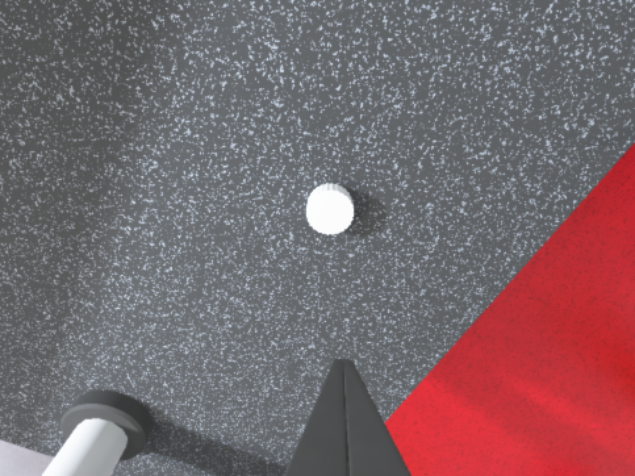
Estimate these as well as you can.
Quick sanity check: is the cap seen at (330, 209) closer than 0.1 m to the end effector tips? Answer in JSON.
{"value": false}
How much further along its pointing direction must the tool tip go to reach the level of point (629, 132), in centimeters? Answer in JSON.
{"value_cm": 16.4}
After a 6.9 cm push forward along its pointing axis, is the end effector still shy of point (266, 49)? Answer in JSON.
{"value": true}
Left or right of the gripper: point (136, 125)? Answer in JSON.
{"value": "left"}
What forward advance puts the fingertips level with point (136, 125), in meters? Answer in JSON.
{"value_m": 0.169}
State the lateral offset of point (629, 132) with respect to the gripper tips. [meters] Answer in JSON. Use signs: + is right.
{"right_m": 0.212}
